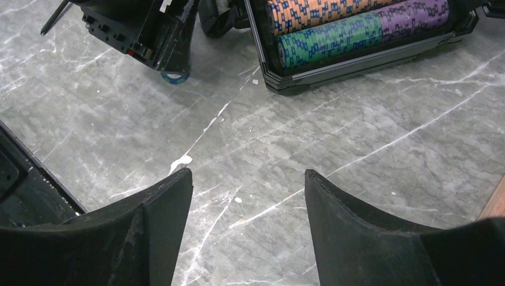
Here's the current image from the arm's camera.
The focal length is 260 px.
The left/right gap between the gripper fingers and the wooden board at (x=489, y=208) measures 9.7 inches to the right.
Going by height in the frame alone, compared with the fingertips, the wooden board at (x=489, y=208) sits lower.
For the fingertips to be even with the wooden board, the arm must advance 1.4 inches.
